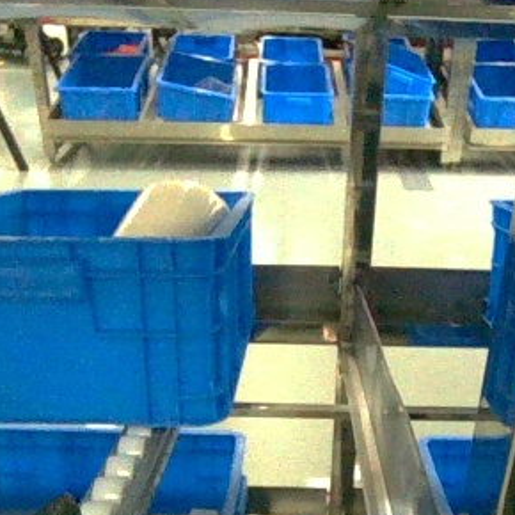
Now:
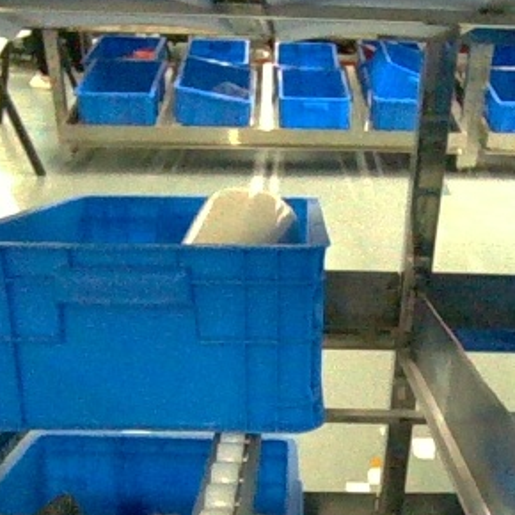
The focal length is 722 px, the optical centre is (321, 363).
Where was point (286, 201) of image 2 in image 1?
[220, 195]
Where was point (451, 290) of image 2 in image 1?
[391, 284]
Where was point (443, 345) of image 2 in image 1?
[371, 340]
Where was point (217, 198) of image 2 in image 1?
[151, 191]
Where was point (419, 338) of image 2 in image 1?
[358, 333]
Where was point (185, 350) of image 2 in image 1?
[84, 343]
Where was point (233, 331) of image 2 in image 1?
[130, 324]
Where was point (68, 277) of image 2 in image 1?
out of view
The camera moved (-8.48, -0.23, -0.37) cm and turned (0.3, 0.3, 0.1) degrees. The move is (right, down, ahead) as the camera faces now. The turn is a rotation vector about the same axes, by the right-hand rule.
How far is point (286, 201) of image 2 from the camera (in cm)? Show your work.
In image 1: (220, 195)
Lens distortion: small
Corrected for the turn = (220, 195) rotated by (-0.3, -0.3, -0.1) degrees = (216, 199)
Disparity in x = 216 - 286 = -70 px
Pixels from centre = 216 - 321 = -105 px
Depth = (focal length · move right - pixels from centre · move ahead) / disparity = (722 · (-8.48) - (-105) · (-0.37)) / (-70) = (-6122.56 - 38.85) / (-70) = -6161.41 / (-70) = 88.0 cm
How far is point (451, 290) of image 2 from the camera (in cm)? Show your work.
In image 1: (391, 284)
Lens distortion: small
Corrected for the turn = (391, 284) rotated by (-0.3, -0.3, -0.1) degrees = (387, 288)
Disparity in x = 387 - 451 = -64 px
Pixels from centre = 387 - 321 = 66 px
Depth = (focal length · move right - pixels from centre · move ahead) / disparity = (722 · (-8.48) - 66 · (-0.37)) / (-64) = (-6122.56 - (-24.42)) / (-64) = -6098.14 / (-64) = 95.3 cm
